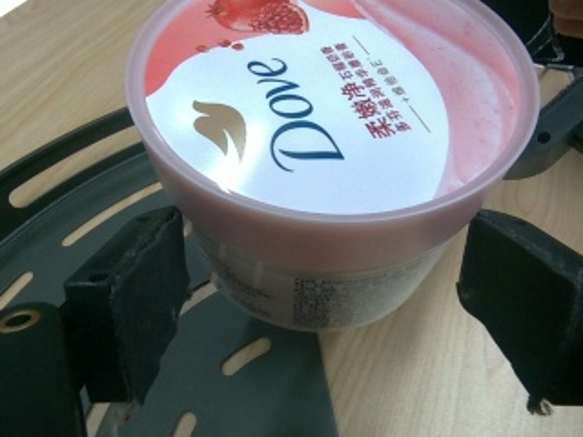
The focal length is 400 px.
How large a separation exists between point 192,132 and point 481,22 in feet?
0.221

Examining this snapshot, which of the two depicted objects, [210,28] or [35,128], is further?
[35,128]

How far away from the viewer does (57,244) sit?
0.729ft

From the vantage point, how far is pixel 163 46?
8.4 centimetres

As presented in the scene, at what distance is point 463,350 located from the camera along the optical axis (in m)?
0.184

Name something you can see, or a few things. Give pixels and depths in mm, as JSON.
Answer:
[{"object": "black slotted plate", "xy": [257, 363], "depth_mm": 182}]

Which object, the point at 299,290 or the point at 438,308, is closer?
the point at 299,290

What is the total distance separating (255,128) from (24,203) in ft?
0.703

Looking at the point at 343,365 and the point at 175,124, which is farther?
the point at 343,365

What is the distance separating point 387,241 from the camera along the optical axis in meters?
0.067

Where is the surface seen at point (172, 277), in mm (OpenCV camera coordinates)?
(-26, 13, 87)

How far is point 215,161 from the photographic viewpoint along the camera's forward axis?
69 millimetres

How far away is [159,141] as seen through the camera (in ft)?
0.230

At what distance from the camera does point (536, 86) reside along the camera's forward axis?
78mm

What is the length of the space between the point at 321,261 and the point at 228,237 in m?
0.018

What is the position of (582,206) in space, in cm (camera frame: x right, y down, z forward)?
(16.7, -0.7, 22.7)

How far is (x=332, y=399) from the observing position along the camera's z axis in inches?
6.85
